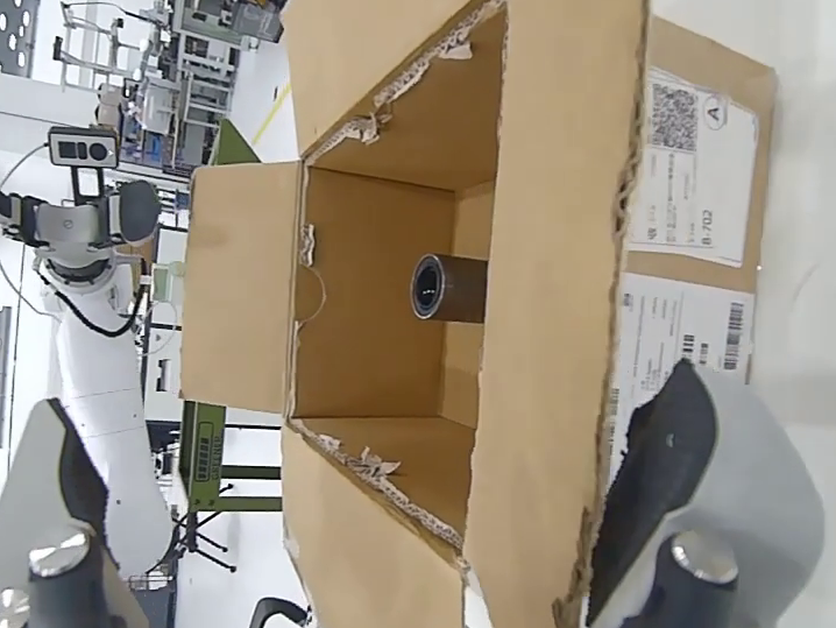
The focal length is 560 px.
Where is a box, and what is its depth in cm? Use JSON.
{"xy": [470, 90], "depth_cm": 30.0}
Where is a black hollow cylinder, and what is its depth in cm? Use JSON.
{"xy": [450, 287], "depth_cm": 41.5}
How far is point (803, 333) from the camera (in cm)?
25.1
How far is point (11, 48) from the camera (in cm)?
577.4
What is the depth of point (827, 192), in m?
0.242
